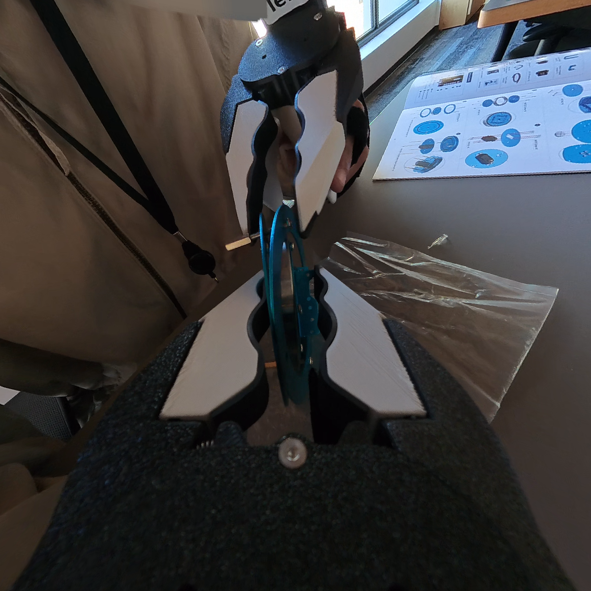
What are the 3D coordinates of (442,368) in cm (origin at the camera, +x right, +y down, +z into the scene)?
(4.4, 2.2, 7.5)

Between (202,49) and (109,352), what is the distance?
0.338m

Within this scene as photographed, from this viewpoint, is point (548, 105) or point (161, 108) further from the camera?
point (548, 105)

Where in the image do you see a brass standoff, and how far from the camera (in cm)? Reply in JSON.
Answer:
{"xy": [237, 245], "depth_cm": 14.5}

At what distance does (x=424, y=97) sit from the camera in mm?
416

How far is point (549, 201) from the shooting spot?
0.749 ft

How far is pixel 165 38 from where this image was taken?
0.763 ft

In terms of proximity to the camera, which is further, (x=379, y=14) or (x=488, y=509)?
(x=379, y=14)

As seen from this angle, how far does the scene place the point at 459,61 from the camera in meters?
2.485

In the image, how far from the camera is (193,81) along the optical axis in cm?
25.9

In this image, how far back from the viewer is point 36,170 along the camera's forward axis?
205 mm

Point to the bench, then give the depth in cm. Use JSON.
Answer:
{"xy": [479, 223], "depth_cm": 23.4}

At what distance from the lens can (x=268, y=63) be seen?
0.164 meters

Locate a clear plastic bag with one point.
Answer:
[432, 303]

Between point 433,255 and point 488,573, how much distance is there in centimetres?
22.7

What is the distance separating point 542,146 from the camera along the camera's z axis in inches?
10.70

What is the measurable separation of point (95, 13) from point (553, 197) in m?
0.420

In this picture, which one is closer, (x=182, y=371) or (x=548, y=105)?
(x=182, y=371)

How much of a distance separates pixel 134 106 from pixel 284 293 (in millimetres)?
258

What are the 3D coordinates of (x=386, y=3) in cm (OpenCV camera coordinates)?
(102.4, -329.0, 279.1)
